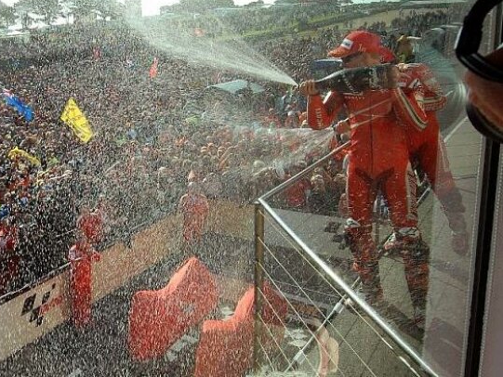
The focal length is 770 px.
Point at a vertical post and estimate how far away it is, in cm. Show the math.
Position in the image: (258, 281)
Endpoints: (257, 370), (258, 203)
Size in pixels = sqrt((258 - 257)^2 + (370 - 203)^2) = 167 px
Actual size: about 105.8 cm
Depth = focal length * actual size / size in pixels = 770 * 105.8 / 167 = 487.8 cm
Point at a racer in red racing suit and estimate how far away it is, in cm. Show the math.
Position in the image: (377, 167)
Endpoints: (351, 33), (416, 318)
Size in pixels = sqrt((416 - 351)^2 + (318 - 33)^2) = 292 px
Actual size: about 168.3 cm
Depth = focal length * actual size / size in pixels = 770 * 168.3 / 292 = 443.8 cm
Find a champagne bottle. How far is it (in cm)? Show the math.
Position in the image: (359, 79)
Endpoints: (315, 84), (394, 75)
Size in pixels = sqrt((394 - 315)^2 + (84 - 75)^2) = 80 px
Actual size: about 45.0 cm
Depth = focal length * actual size / size in pixels = 770 * 45.0 / 80 = 433.1 cm
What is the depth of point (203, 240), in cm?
497.9
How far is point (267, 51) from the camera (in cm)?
460.4
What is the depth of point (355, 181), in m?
4.527
